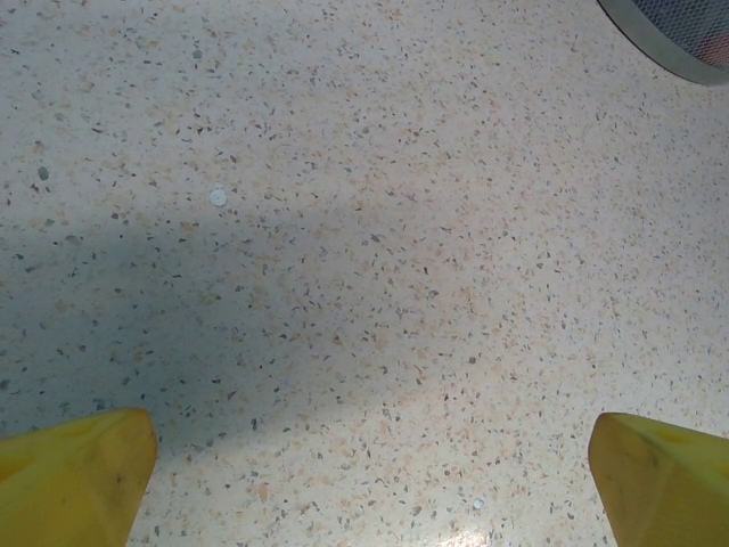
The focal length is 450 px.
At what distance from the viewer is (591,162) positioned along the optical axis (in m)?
0.28

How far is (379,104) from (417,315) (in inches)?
4.41

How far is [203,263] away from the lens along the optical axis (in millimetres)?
179

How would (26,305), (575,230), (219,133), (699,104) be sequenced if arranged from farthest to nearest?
1. (699,104)
2. (575,230)
3. (219,133)
4. (26,305)

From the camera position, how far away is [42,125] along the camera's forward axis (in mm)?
171

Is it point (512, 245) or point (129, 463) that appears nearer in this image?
point (129, 463)

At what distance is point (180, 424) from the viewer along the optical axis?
0.528ft

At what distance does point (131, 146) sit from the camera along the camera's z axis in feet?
0.59

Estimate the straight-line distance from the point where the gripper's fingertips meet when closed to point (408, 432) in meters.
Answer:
0.10

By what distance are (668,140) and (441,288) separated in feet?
0.76

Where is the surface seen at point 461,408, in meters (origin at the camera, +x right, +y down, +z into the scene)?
(0.045, 0.062, 0.203)

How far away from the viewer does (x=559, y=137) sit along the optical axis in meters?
0.28

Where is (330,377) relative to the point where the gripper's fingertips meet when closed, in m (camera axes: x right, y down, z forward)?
(-0.015, 0.009, 0.092)

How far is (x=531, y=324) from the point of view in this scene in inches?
9.04

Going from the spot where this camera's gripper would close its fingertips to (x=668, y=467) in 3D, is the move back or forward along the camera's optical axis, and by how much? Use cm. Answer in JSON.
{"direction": "back", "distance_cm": 2.3}

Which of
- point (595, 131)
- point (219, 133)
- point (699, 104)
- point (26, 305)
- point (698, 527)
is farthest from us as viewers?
point (699, 104)

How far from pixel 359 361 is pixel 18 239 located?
0.447 ft

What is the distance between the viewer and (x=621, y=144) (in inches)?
11.67

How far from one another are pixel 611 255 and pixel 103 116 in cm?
27.4

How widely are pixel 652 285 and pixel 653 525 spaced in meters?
0.24

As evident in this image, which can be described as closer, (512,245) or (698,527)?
(698,527)

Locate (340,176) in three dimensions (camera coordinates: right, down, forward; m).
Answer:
(-0.012, -0.046, 0.212)

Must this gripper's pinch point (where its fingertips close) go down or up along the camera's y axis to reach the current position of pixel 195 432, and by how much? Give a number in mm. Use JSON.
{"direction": "down", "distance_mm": 24}

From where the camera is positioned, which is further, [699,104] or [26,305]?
[699,104]

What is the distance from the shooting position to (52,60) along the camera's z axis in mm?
178

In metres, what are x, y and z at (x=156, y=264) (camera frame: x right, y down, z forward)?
(-0.081, -0.003, 0.172)

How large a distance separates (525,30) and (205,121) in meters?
0.22
